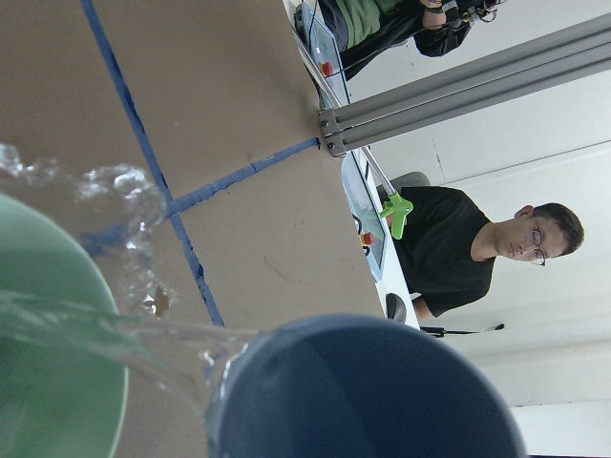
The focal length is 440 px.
camera proximity the spot at column 479, row 216 vs the spot at column 253, row 222: the spot at column 253, row 222
range to the spot at column 521, row 232: 145.8 cm
the spot at column 7, row 212–the spot at column 581, row 68 distance: 58.6 cm
